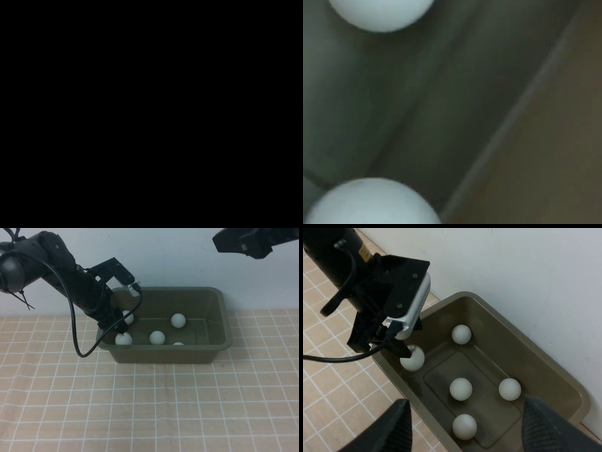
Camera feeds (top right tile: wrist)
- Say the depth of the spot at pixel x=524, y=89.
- About 24.4 centimeters
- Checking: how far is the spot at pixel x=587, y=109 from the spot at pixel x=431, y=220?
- About 5.5 centimeters
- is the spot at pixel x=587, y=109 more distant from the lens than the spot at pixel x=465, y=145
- Nope
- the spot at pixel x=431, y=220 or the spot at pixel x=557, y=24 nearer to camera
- The spot at pixel x=431, y=220
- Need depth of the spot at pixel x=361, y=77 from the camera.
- About 23.7 centimeters
